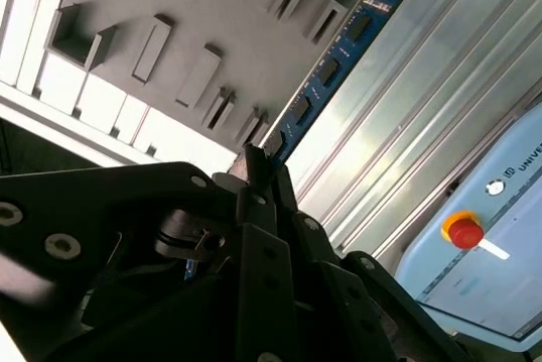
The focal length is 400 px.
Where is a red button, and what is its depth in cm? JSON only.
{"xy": [465, 232], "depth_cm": 37.5}
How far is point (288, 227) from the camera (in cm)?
12.8
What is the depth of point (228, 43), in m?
0.339
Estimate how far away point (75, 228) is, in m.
0.078
